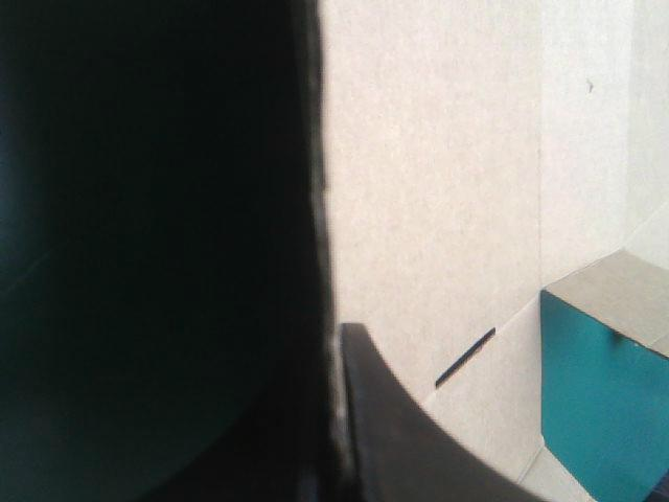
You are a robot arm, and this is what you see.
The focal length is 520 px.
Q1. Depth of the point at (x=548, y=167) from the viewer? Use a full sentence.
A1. The distance from the camera to the point at (x=548, y=167) is 11.1 inches.

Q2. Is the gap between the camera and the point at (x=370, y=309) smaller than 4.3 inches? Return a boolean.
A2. false

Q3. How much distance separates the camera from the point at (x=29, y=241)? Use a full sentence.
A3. The point at (x=29, y=241) appears at a camera distance of 4.6 inches.

